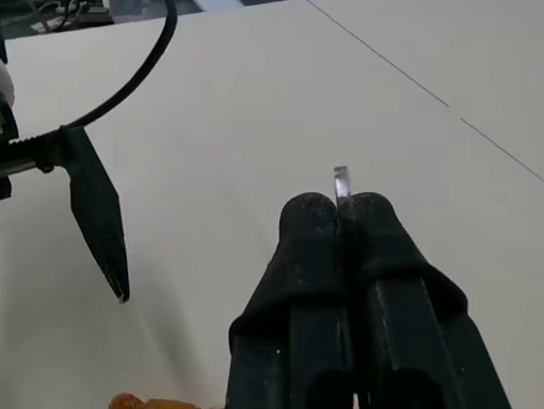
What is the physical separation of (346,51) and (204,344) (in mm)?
374

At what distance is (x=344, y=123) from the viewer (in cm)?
40.9

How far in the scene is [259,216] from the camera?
0.324m

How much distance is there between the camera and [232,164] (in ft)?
1.205

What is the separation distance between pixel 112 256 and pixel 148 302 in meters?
0.062

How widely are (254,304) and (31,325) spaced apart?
0.238 meters

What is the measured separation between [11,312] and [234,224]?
0.135m

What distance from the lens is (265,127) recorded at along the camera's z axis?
15.94 inches

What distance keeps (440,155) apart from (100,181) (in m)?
0.263

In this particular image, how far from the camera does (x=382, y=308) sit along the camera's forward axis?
0.206 feet

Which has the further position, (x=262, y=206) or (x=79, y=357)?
(x=262, y=206)

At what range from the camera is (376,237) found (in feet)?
0.248

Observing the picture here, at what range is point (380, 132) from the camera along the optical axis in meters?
0.399

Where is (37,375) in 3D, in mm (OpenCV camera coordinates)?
(-114, 83, 244)

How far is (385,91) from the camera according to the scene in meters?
0.450

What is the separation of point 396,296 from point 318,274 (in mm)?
11

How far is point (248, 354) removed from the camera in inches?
2.55

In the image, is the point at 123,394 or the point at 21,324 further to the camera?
the point at 21,324

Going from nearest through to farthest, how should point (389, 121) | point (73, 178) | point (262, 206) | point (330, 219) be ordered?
1. point (330, 219)
2. point (73, 178)
3. point (262, 206)
4. point (389, 121)

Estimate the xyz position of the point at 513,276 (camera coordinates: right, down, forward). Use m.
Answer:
(0.143, 0.042, 0.285)

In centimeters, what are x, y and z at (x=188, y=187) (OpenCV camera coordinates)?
(-5.9, -1.2, 34.7)

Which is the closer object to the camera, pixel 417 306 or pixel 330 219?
pixel 417 306

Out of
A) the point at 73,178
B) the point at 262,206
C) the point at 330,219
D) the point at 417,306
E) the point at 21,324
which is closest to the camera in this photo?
the point at 417,306
